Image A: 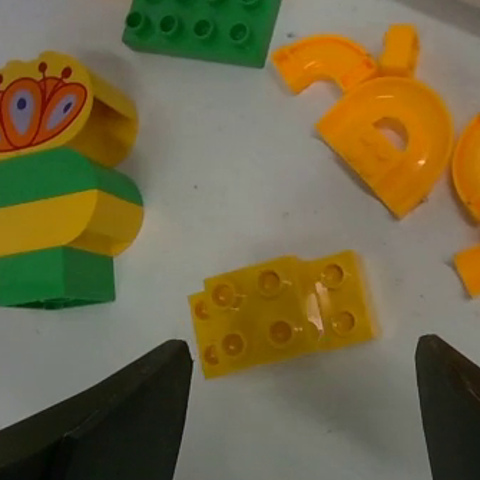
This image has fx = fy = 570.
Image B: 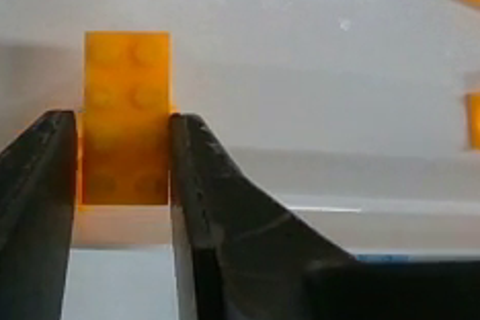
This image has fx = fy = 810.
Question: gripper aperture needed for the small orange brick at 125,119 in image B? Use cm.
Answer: 1.6 cm

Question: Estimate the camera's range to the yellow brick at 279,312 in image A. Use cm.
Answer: 17.7 cm

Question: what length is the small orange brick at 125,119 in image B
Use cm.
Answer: 3.2 cm

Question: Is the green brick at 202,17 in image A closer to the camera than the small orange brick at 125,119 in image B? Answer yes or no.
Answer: no

